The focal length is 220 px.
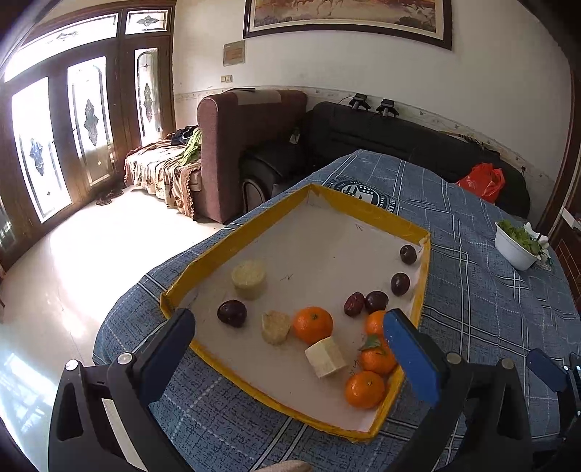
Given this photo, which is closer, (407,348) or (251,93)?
(407,348)

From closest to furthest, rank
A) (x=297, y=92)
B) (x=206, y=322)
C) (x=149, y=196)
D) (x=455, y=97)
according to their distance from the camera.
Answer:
1. (x=206, y=322)
2. (x=455, y=97)
3. (x=297, y=92)
4. (x=149, y=196)

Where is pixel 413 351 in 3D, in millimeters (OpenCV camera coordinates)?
(51, 44, 74)

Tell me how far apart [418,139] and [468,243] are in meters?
1.239

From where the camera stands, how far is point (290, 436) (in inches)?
5.23

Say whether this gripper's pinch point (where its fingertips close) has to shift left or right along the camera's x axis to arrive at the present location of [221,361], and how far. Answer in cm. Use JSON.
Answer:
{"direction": "left", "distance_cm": 6.4}

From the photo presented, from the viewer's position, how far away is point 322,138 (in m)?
1.519

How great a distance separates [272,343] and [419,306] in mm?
160

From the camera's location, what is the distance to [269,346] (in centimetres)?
20.3

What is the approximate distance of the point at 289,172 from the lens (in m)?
1.369

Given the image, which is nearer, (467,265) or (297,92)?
(467,265)

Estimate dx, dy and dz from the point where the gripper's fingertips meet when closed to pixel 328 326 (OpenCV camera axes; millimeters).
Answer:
(37, 42, 68)

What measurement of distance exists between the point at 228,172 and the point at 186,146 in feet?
2.723

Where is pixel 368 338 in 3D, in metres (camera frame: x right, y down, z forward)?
(0.078, 0.093, 0.197)

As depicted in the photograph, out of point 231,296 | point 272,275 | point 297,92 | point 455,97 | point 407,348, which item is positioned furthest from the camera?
point 297,92

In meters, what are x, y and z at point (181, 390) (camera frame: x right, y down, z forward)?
(-0.096, 0.129, 0.150)

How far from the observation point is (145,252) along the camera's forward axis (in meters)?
1.360

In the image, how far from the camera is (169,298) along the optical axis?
0.190m

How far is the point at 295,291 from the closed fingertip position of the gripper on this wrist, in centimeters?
13.0

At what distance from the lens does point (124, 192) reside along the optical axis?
202.9cm

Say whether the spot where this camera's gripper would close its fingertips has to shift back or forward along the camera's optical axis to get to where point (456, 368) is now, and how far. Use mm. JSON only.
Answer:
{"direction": "back", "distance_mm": 75}

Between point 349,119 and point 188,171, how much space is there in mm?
1231

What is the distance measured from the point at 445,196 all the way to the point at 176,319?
2.287 feet

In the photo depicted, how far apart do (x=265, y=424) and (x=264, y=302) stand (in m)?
0.133

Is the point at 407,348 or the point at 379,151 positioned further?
the point at 379,151

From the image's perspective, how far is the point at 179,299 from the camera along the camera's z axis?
21.1 cm

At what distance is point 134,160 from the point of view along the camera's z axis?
1.791 metres
